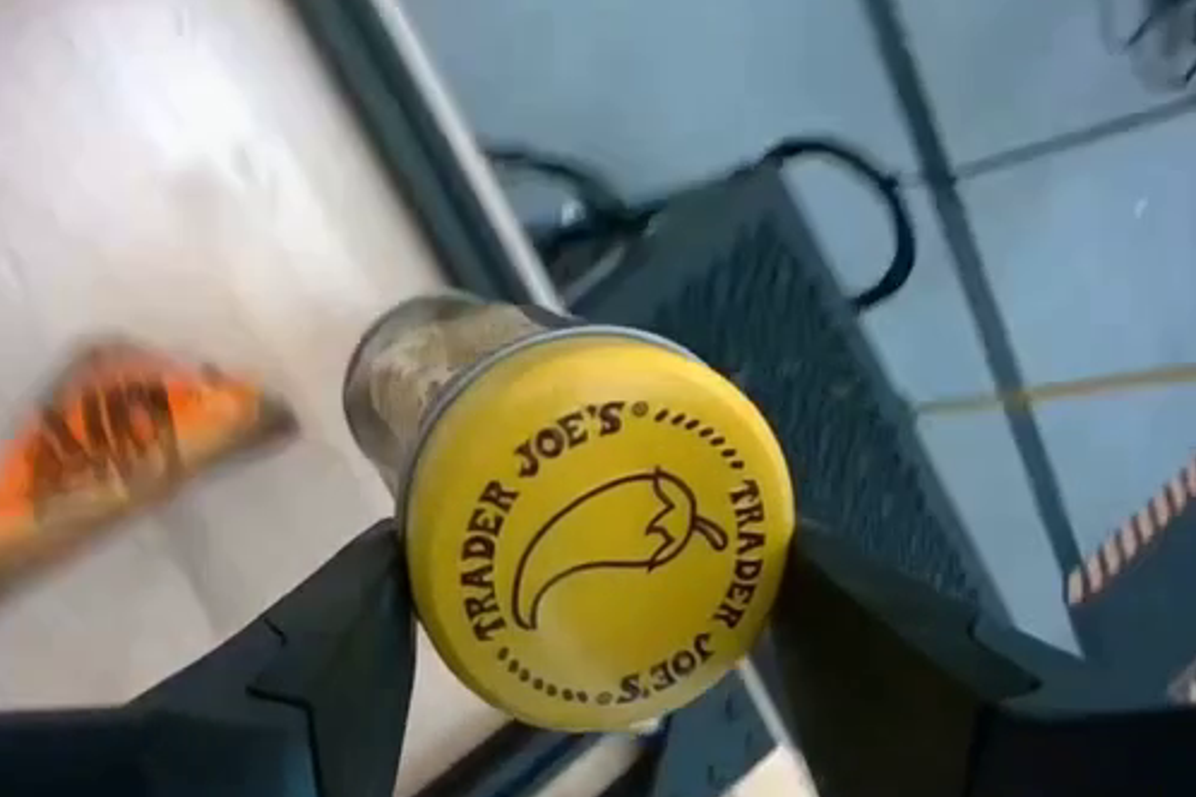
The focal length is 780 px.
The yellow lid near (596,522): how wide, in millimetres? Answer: 45 mm
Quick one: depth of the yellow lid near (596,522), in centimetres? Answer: 9 cm
